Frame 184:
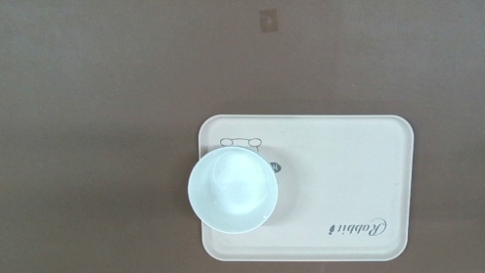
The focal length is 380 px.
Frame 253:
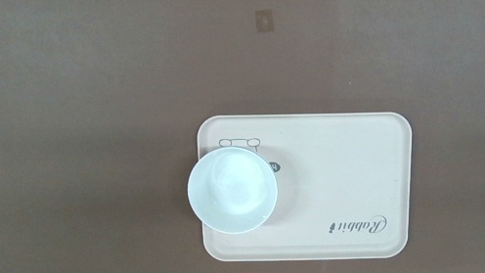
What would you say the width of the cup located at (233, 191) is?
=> 11.9 centimetres.
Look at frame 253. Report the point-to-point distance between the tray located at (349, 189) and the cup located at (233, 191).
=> 17.1 centimetres.
